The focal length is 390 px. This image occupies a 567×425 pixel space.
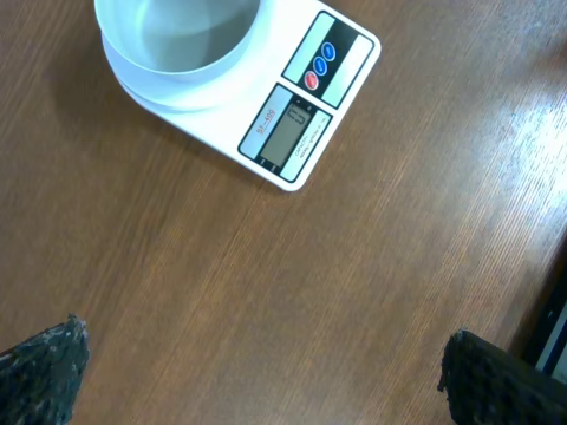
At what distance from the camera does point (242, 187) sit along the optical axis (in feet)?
1.11

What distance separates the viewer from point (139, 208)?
1.113 feet

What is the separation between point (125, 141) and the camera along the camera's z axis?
34.5cm

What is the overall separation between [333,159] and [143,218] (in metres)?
0.18

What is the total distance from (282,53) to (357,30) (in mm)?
68

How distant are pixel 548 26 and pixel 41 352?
17.16 inches

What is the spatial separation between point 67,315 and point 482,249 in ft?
1.20

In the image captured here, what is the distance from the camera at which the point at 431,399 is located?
321mm

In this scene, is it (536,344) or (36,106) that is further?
(36,106)

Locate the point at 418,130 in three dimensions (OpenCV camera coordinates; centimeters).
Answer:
(11.8, -7.2, 33.9)

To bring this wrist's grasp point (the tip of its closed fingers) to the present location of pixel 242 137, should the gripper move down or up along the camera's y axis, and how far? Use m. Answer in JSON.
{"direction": "up", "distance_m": 0.096}

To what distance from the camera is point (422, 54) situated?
0.34 metres

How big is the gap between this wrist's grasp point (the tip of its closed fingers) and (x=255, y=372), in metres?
0.25

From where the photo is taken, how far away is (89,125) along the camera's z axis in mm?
347

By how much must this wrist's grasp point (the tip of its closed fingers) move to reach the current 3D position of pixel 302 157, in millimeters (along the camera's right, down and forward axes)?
(20, -80, 228)

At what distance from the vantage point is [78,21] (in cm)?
35.6

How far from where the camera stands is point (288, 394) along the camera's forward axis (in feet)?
1.06

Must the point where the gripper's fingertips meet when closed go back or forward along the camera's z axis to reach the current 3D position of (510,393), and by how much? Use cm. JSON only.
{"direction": "back", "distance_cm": 2.0}

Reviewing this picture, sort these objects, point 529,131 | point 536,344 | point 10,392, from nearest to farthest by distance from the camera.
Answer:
point 10,392
point 536,344
point 529,131

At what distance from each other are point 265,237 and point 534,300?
233 millimetres

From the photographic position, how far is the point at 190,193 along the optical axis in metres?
0.34

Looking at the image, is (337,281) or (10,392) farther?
(337,281)

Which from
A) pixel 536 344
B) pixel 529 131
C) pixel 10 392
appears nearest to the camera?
pixel 10 392

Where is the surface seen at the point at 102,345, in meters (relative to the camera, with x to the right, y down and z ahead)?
(-0.160, 0.117, 0.330)

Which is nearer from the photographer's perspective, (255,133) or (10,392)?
(10,392)

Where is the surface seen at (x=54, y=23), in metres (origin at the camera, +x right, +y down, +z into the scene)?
(-0.218, -0.181, 0.356)

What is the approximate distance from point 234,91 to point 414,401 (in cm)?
29.7
